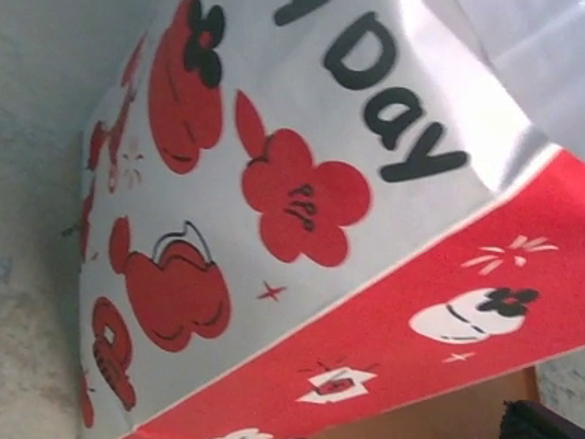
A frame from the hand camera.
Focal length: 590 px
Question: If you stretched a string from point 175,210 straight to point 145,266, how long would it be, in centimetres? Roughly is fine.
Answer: 3 centimetres

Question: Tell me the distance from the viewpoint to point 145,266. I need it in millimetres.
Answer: 223 millimetres

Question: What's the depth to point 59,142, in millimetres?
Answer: 366 millimetres

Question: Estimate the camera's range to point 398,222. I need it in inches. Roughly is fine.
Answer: 6 inches

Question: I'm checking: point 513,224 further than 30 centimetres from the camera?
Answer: no

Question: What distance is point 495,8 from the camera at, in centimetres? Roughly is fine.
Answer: 27 centimetres

